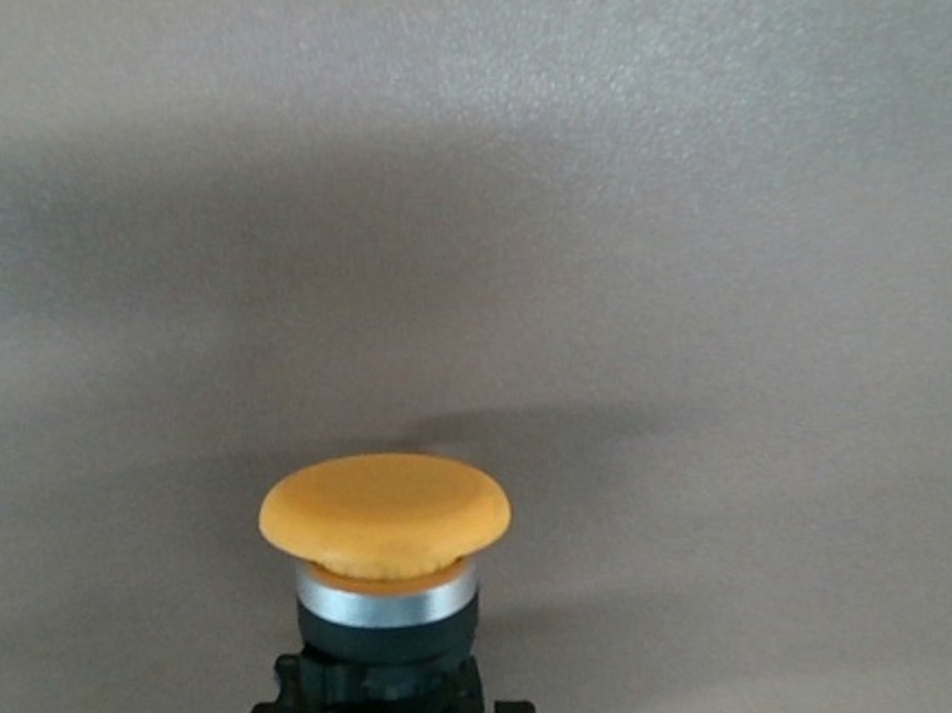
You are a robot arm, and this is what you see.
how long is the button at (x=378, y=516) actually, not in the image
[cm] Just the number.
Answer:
4.2
